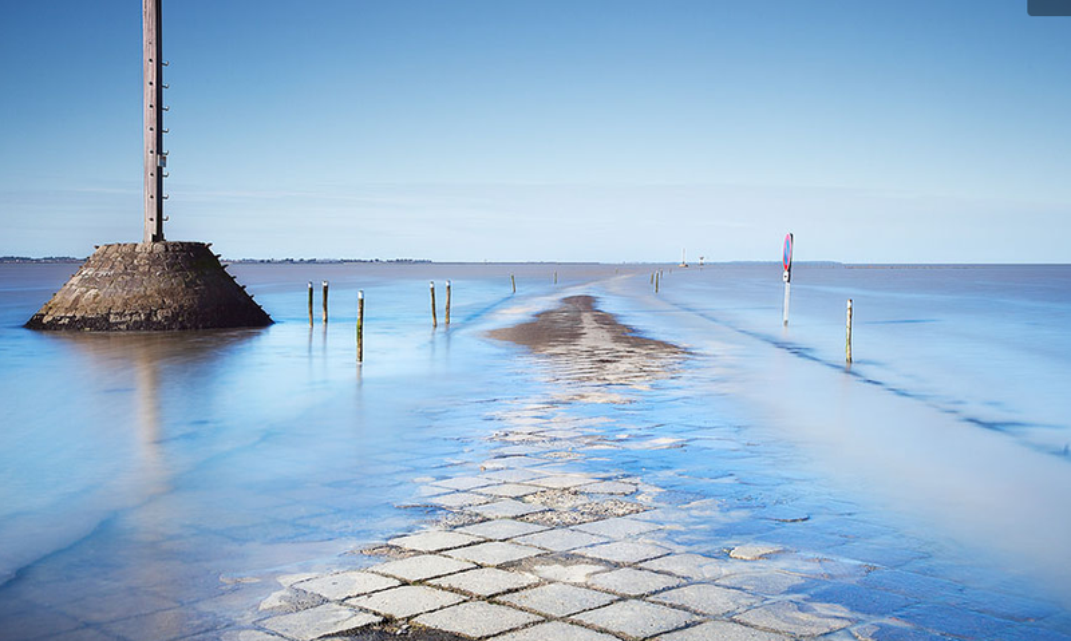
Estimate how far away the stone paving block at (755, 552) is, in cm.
594.3
